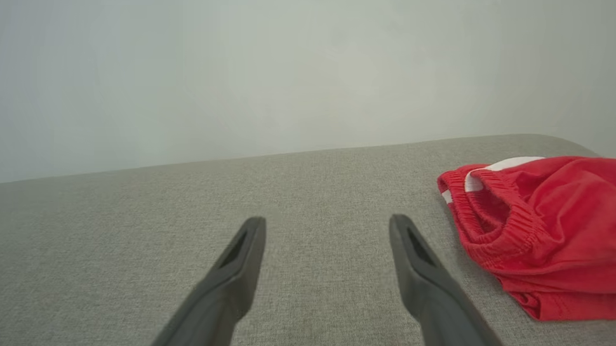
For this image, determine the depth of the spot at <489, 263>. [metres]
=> 0.171 m
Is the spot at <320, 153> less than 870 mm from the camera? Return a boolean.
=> true
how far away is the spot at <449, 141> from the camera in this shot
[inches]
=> 16.3 in
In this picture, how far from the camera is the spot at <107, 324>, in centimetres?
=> 20.0 cm
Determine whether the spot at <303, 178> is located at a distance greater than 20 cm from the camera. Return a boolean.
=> true
